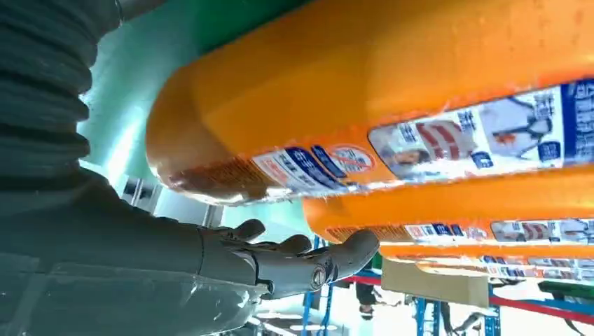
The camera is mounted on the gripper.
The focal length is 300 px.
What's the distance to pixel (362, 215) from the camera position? 0.212 m
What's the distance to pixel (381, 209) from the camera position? 0.202 m
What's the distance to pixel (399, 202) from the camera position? 0.194 m
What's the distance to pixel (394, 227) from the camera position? 0.205 m
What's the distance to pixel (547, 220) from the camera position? 0.156 m
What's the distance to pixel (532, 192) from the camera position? 0.152 m
